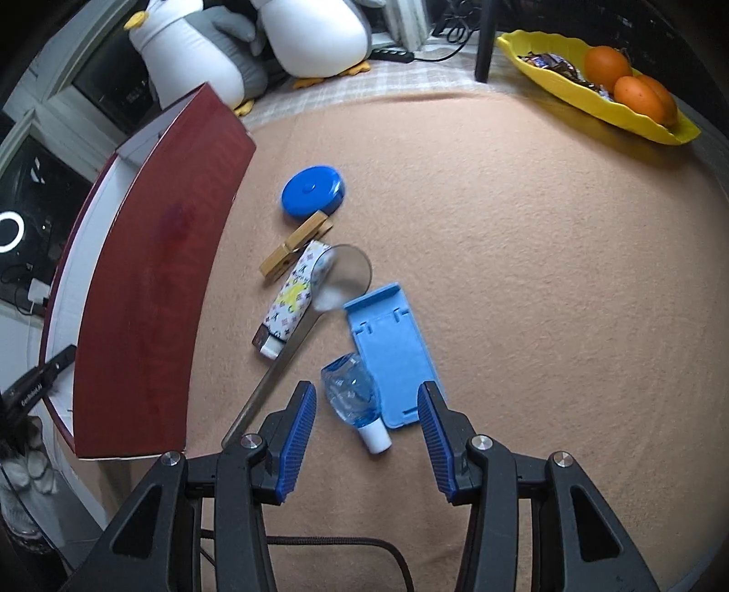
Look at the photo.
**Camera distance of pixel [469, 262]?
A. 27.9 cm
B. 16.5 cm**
B. 16.5 cm

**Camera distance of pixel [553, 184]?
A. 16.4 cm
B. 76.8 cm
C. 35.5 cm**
A. 16.4 cm

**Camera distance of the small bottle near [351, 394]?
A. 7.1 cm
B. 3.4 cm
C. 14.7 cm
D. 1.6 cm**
C. 14.7 cm

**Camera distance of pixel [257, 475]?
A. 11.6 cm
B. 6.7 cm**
B. 6.7 cm

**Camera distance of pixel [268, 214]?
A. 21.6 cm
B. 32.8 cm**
A. 21.6 cm

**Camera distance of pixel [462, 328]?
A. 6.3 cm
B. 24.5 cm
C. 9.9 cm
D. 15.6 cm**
D. 15.6 cm

